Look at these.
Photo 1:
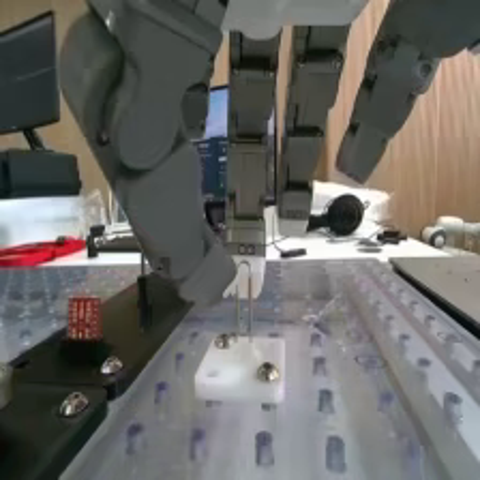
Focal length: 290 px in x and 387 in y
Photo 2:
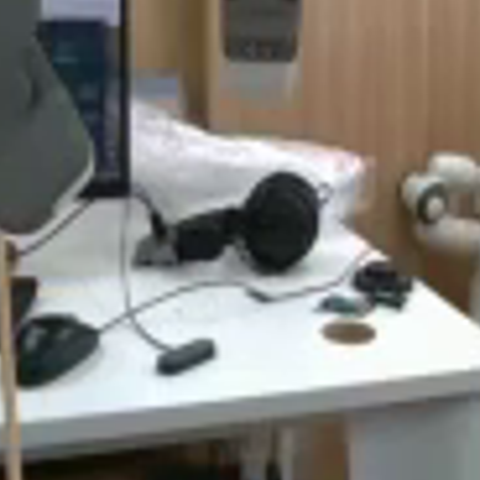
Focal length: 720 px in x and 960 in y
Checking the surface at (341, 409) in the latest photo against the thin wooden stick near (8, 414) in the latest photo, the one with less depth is the thin wooden stick near (8, 414) in the latest photo.
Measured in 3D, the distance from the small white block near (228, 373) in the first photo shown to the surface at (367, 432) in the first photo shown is 58mm.
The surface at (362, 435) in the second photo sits 739mm from the camera.
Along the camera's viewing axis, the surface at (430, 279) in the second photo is 2808mm out.
